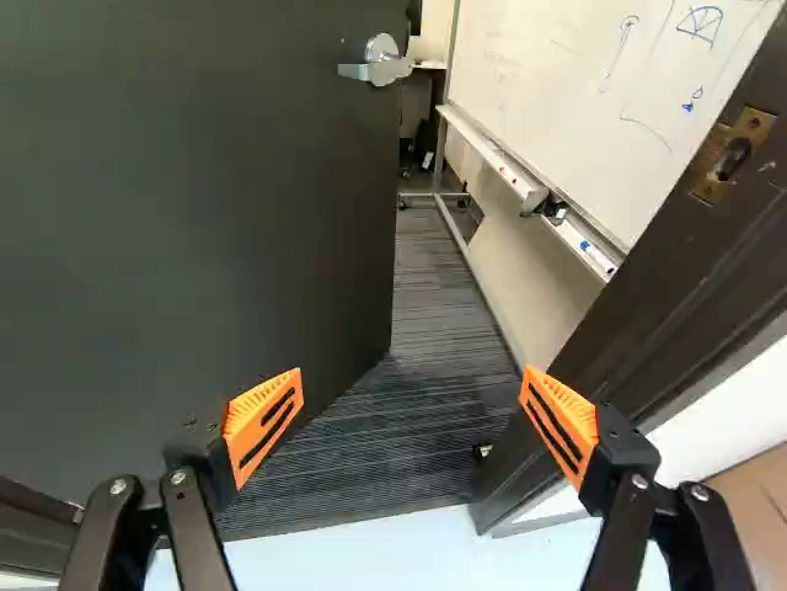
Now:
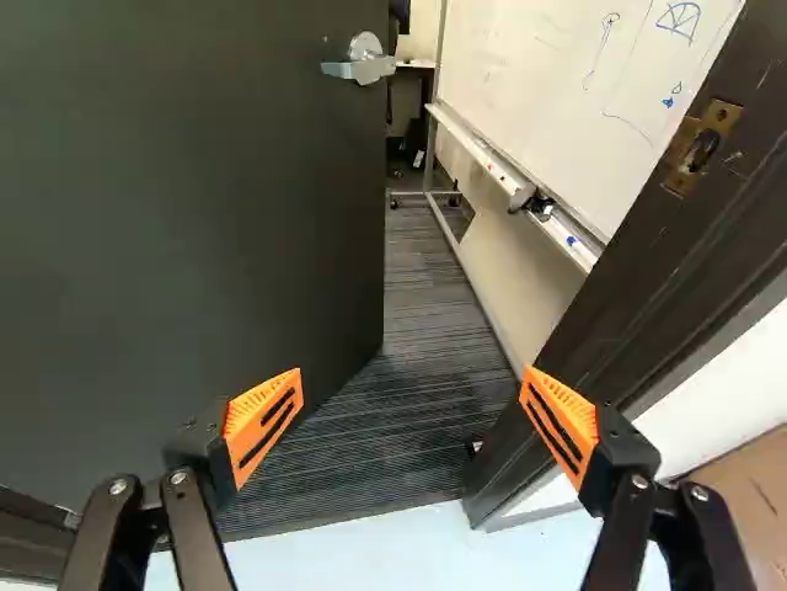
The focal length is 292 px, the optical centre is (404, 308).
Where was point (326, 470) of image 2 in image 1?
[331, 472]
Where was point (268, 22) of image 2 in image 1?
[287, 23]
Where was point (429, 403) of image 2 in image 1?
[437, 406]
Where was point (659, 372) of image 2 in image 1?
[683, 383]
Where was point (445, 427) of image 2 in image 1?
[453, 431]
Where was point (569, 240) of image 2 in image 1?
[583, 245]
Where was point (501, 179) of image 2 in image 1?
[512, 181]
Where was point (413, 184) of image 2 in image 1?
[422, 185]
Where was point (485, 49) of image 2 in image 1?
[498, 51]
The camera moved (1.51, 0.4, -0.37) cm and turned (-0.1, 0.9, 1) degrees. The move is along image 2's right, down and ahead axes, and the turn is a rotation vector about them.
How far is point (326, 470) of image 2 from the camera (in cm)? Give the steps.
Same point in image 1: (331, 472)
Lens distortion: small
Without the rotation = (331, 472) rotated by (0.1, -0.9, -1) degrees = (329, 473)
Parallax in x = 329 - 326 = 3 px, too small to triangulate
Depth by eye ≈ 96.0 cm
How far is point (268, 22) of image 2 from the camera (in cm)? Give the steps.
Same point in image 1: (287, 23)
Lens distortion: small
Without the rotation = (287, 23) rotated by (0.1, -0.9, -1) degrees = (276, 22)
Parallax in x = 276 - 268 = 8 px, too small to triangulate
Depth by eye ≈ 45.6 cm
